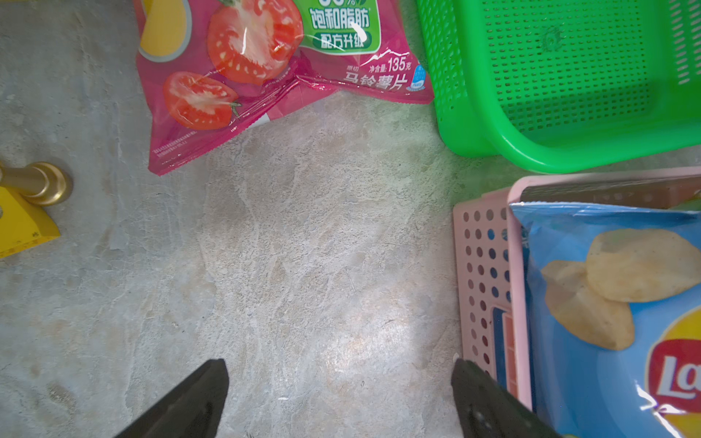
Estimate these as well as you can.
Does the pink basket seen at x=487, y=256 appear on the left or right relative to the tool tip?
right
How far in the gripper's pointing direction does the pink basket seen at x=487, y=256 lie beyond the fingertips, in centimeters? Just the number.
10.2
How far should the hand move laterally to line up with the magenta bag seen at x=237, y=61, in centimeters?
left: 5.9
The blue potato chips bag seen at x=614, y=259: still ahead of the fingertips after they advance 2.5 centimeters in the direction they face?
Yes.
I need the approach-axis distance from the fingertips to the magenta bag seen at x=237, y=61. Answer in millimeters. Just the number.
100
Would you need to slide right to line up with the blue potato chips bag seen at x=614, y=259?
Yes.
